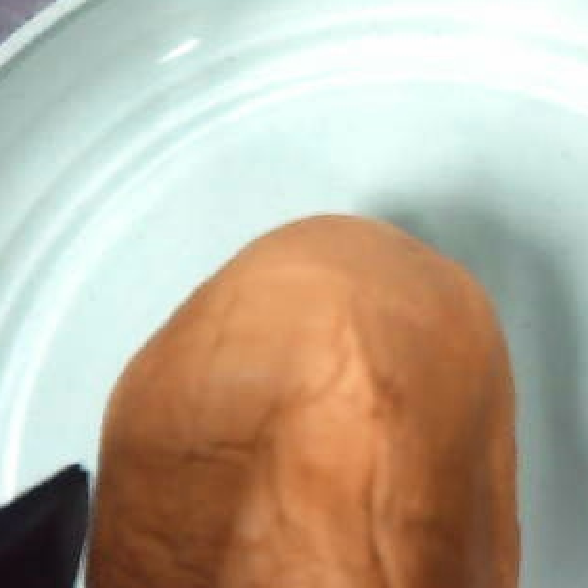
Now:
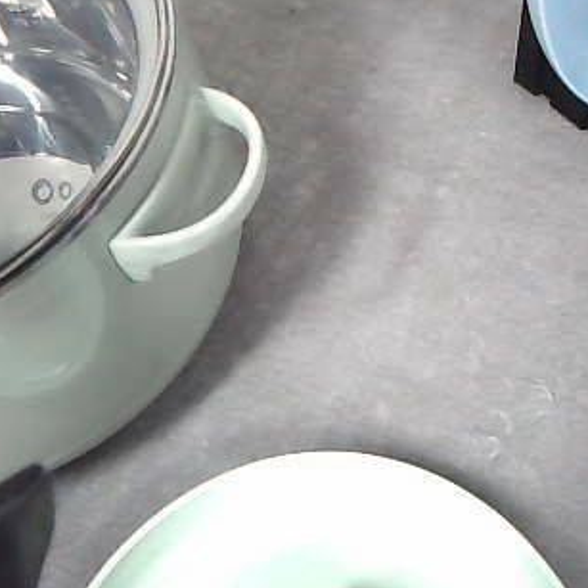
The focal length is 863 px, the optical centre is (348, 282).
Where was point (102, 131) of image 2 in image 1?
out of view
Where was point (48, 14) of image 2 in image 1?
out of view
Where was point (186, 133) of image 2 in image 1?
out of view
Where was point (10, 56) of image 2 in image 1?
out of view
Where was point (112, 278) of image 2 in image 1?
out of view
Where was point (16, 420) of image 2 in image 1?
out of view
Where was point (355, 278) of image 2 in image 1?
out of view
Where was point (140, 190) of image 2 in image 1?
out of view
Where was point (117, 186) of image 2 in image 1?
out of view
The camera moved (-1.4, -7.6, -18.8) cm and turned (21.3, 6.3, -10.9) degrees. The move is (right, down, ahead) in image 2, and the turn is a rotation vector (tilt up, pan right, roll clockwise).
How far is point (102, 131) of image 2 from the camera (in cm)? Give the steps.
In image 1: out of view, so can't triangulate
Estimated depth ≈ 40.7 cm
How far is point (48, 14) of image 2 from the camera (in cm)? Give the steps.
In image 1: out of view, so can't triangulate
Estimated depth ≈ 38.6 cm
